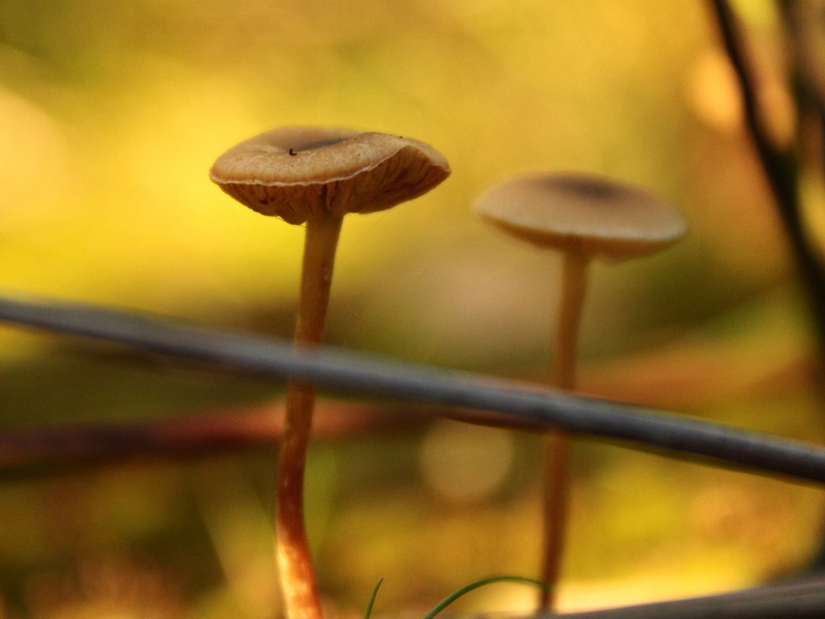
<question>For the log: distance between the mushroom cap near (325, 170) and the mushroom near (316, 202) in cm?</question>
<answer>1.1</answer>
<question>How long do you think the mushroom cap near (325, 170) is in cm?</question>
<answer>1.9</answer>
